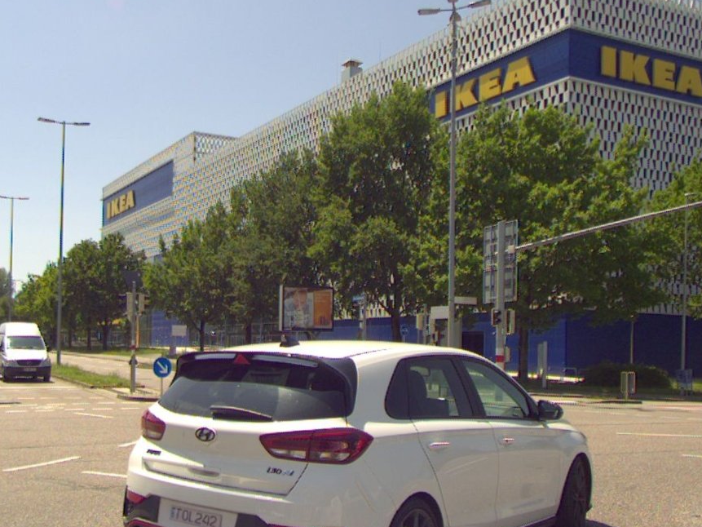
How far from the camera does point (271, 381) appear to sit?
12.6 ft

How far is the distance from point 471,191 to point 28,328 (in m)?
26.0

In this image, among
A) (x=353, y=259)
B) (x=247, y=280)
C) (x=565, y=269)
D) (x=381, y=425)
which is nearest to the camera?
(x=381, y=425)

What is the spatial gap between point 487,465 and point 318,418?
5.57 ft

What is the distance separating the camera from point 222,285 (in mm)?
72872

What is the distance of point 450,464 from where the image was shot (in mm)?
4752

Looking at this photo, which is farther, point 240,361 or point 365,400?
point 365,400

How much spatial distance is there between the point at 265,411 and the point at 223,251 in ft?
226

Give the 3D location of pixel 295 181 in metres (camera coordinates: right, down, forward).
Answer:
(-4.55, -6.23, 64.78)

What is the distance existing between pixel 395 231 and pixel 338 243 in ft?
18.0

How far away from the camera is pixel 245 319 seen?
77484 mm

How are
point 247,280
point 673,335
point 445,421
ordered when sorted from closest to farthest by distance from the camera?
point 445,421
point 247,280
point 673,335

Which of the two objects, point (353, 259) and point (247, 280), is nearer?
point (353, 259)

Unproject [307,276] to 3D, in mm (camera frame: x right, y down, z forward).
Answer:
(-3604, 1078, 65296)

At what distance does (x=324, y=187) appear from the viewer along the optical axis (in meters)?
60.7

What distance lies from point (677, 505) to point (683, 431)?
7720 mm

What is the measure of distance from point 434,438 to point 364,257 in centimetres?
4713

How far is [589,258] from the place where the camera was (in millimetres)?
46939

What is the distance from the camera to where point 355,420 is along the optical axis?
4.13 metres

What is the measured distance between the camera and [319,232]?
56.7 m

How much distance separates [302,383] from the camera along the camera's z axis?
3965 millimetres

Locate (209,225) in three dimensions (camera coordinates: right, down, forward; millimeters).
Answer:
(-13828, -3555, 77407)
